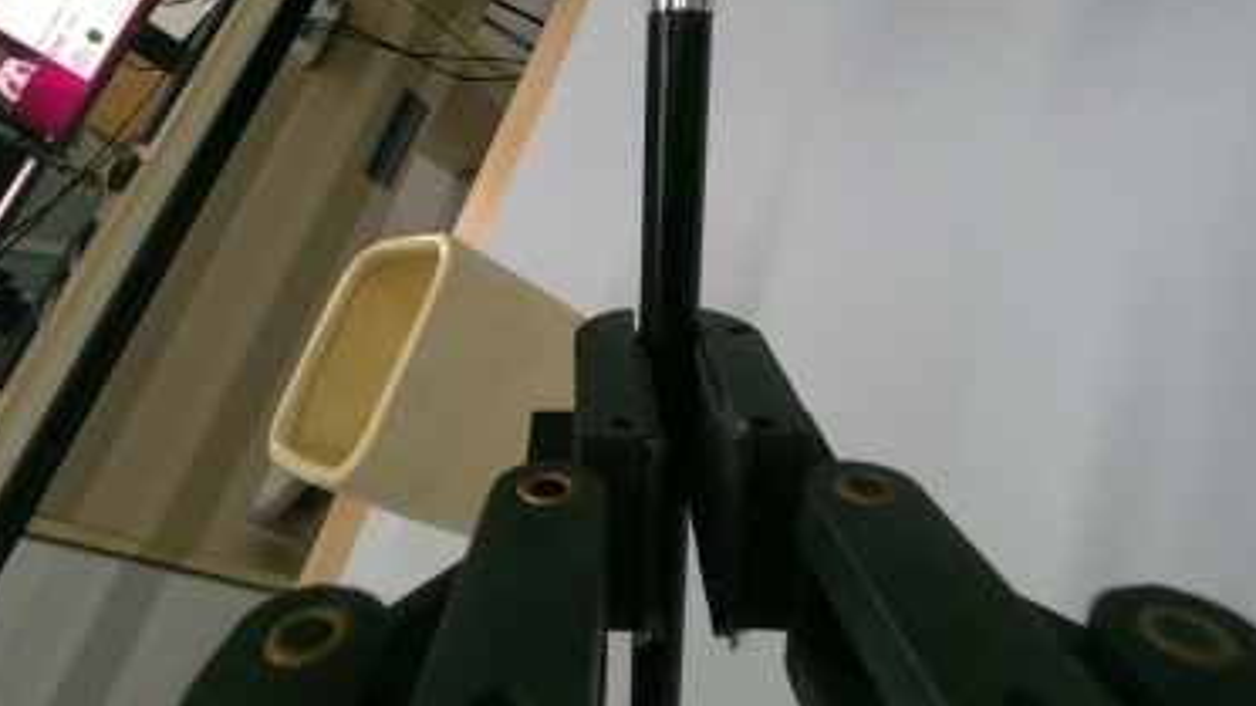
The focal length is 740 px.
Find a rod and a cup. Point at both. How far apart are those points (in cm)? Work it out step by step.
Rod: at (673, 180), depth ≈ 9.1 cm
Cup: at (427, 383), depth ≈ 20.2 cm
Gap in the image plane ≈ 6.4 cm
Depth gap = 20.2 - 9.1 = 11.1 cm
Total distance = sqrt(gap in the image plane^2 + depth gap^2) = sqrt(6.4^2 + 11.1^2) = 12.8 cm
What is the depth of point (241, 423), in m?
1.360
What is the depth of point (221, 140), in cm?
101.9
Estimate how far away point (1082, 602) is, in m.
0.159
